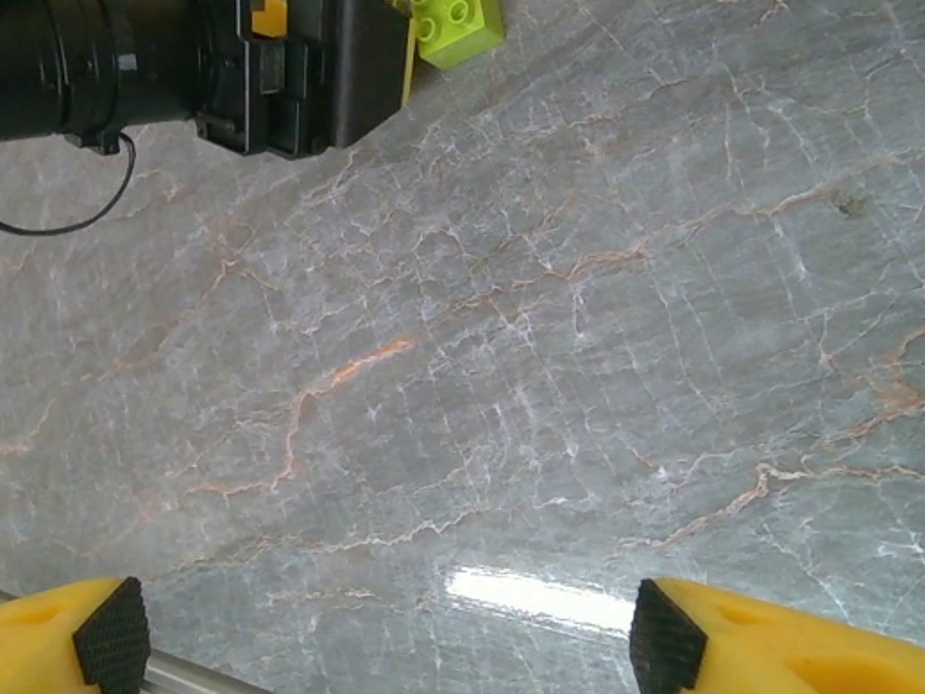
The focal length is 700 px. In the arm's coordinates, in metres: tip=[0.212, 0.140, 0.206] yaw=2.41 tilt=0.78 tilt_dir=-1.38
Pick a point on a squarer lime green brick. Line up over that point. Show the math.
Squarer lime green brick: pixel (455, 2)
Where the gripper would land: (729, 440)
Error right in the image: about -0.096 m
Error up in the image: about 0.172 m
Image right, in the arm's axes = (cos(yaw), sin(yaw)) = (cos(2.41), sin(2.41)) = (-0.744, 0.668)
Image up, in the arm's axes = (-sin(yaw), cos(yaw)) = (-0.668, -0.744)
Move = error right * image right + error up * image up = -0.096 * (-0.744, 0.668) + 0.172 * (-0.668, -0.744) = (-0.043, -0.192) m
Target = tip + move = (0.212, 0.140) + (-0.043, -0.192) = (0.169, -0.052) m
Length of the move = sqrt((-0.043)^2 + (-0.192)^2) = 0.197 m
Lined up already (within 0.02 m)? 0.197 >= 0.02, so no
